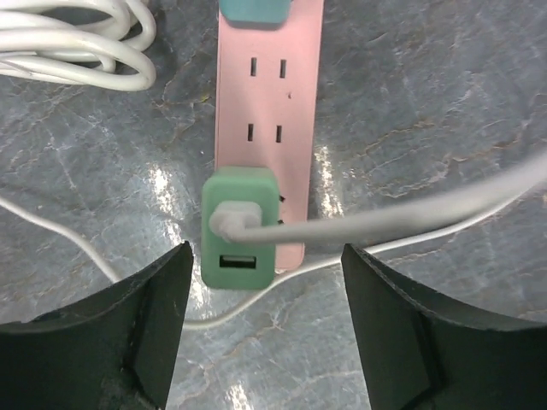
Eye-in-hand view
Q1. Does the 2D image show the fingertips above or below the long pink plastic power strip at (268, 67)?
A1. Below.

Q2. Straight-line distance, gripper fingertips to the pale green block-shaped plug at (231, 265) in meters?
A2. 0.032 meters.

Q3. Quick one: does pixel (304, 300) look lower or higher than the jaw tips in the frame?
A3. Lower.

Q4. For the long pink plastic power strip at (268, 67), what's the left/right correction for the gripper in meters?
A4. Right 0.001 meters.

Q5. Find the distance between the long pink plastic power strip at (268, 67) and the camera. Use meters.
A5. 0.143 meters.

